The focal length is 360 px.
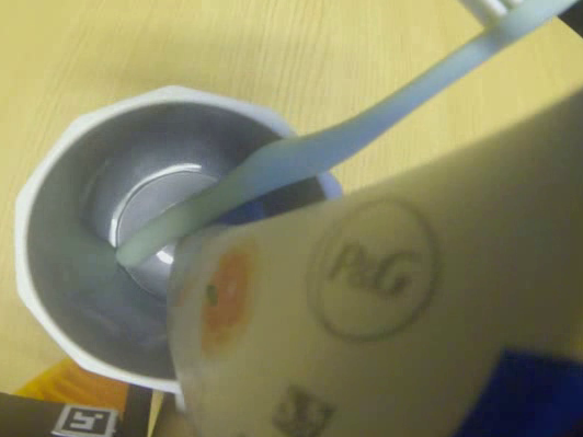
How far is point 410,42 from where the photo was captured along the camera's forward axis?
0.845ft

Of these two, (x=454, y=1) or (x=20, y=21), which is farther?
(x=454, y=1)

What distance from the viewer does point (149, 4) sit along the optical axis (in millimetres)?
198

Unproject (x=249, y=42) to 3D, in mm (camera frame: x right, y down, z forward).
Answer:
(-23, -139, 218)

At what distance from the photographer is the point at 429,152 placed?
0.25 metres

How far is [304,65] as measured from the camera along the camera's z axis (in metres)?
0.23

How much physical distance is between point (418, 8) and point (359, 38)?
98 mm

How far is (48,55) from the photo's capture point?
17.7 cm

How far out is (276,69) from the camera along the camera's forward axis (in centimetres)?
22.2

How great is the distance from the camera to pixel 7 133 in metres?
0.17

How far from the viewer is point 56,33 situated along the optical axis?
0.18 m

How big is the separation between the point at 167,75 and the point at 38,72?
95 millimetres

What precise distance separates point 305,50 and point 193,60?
0.08m

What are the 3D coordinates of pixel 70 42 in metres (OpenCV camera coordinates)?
(-0.150, -0.141, 0.181)

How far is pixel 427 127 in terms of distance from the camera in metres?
0.25

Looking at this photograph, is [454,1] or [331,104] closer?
[331,104]

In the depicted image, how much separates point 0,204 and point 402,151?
0.28 m

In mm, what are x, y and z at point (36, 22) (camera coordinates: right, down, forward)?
(-183, -167, 172)

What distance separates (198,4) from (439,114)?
0.21 metres

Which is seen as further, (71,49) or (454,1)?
(454,1)

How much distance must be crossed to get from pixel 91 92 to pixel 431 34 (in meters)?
0.29
